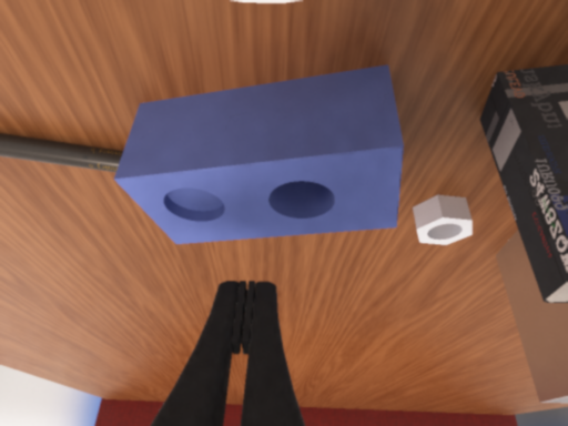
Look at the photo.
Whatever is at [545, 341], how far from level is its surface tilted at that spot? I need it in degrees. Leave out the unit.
90
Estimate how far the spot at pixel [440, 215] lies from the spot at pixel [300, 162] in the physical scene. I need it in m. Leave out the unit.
0.099
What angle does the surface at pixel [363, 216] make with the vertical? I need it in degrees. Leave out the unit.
90
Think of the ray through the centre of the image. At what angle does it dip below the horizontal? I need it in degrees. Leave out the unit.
32
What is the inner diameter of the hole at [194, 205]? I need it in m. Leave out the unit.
0.022
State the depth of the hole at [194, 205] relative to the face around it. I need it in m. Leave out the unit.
0.005
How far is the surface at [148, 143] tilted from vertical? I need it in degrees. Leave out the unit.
0
